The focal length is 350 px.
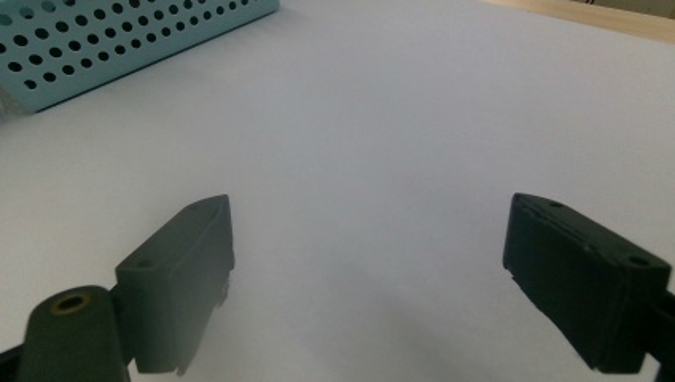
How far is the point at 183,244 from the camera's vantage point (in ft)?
0.240

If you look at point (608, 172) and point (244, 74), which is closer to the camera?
point (608, 172)

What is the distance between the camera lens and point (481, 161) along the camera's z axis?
208mm

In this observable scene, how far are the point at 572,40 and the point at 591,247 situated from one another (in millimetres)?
293

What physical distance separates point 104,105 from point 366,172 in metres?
0.243

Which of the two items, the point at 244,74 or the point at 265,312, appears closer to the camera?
the point at 265,312

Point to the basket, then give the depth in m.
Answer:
[120,40], 0.307 m

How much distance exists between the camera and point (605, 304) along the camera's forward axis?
0.218ft

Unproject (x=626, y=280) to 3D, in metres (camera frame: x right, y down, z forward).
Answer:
(0.053, 0.017, 0.063)

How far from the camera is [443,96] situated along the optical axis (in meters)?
0.255

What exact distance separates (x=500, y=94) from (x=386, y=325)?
0.617 ft

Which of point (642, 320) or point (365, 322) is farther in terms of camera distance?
point (365, 322)

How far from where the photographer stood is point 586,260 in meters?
0.070

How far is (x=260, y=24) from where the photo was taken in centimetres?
37.6

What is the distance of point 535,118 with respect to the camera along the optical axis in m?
0.228

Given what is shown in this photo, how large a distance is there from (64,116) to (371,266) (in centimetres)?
29.4

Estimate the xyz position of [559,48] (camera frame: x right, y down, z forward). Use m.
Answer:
(0.181, -0.116, 0.280)

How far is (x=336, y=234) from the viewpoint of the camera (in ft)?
0.606
